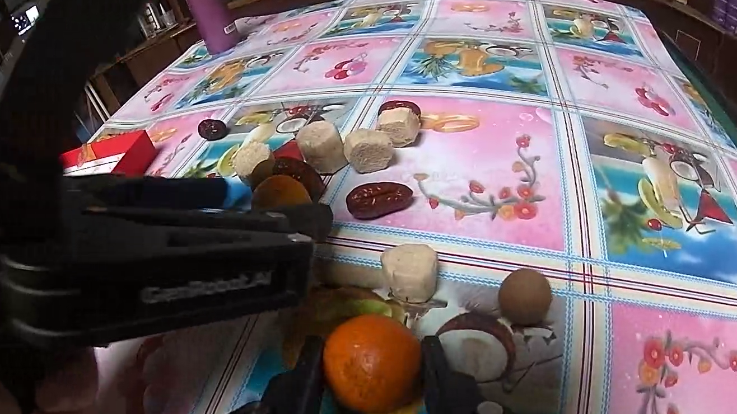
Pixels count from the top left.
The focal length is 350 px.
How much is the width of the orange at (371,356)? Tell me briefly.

Around 3.2 centimetres, I'd say.

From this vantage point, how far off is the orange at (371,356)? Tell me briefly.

Close to 10.5 centimetres.

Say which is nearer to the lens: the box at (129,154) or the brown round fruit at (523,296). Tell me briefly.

The brown round fruit is in front.

